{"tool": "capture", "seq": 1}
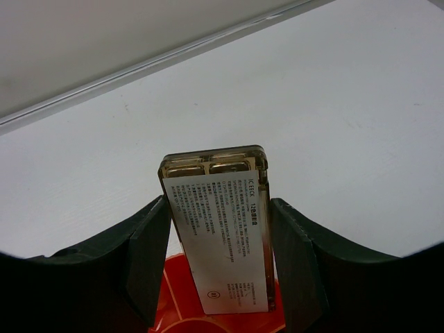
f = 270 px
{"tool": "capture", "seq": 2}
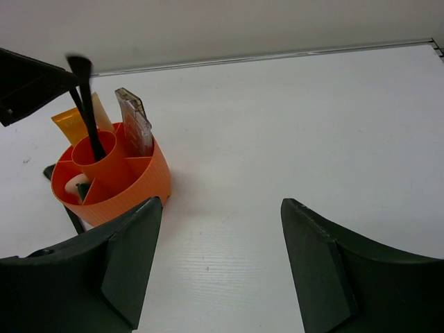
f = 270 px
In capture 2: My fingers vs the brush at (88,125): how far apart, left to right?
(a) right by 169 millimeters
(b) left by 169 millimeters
(b) left by 169 millimeters
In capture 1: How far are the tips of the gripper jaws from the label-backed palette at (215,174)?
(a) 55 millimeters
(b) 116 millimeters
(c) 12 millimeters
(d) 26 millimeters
(d) 26 millimeters
